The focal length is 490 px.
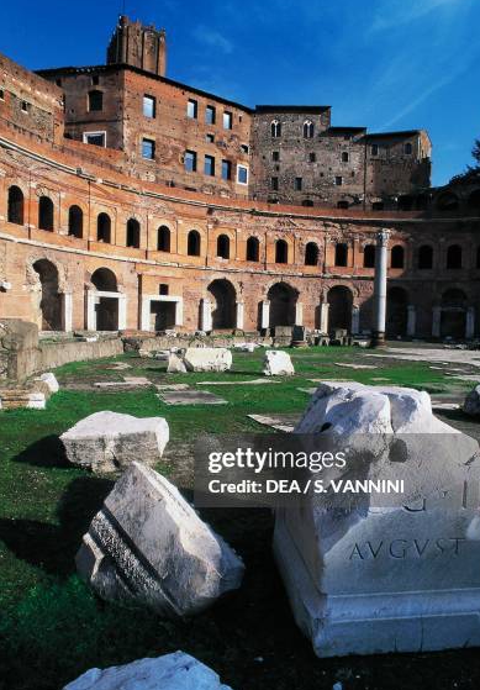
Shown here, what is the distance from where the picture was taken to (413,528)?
2092mm

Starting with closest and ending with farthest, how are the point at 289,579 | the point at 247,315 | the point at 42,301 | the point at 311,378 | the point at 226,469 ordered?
the point at 289,579 → the point at 226,469 → the point at 311,378 → the point at 42,301 → the point at 247,315

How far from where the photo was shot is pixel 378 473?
6.92 ft

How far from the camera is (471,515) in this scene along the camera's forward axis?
2109mm

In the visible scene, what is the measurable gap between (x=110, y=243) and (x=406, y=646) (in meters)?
27.1

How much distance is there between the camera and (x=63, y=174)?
24.1 meters

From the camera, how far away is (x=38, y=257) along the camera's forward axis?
22.7 m

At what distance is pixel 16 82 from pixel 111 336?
18245 millimetres

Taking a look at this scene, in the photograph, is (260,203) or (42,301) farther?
(260,203)

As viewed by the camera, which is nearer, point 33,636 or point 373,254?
point 33,636

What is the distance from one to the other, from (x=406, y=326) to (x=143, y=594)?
3652cm

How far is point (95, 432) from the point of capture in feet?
13.4

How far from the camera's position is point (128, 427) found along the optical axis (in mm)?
4190

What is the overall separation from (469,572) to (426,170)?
45.0 metres

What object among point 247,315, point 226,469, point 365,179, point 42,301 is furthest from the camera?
point 365,179

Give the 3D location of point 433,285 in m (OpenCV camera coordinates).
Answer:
(14.22, -4.35, 35.66)

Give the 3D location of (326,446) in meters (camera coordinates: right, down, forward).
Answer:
(0.40, 0.47, 2.25)

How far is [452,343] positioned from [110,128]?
27.3 metres

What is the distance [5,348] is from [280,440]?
6.49m

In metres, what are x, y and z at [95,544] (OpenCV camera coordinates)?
(-0.72, 1.00, 2.43)

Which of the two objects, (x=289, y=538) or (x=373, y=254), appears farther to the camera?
(x=373, y=254)

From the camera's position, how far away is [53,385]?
310 inches

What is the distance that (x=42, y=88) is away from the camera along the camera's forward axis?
1185 inches
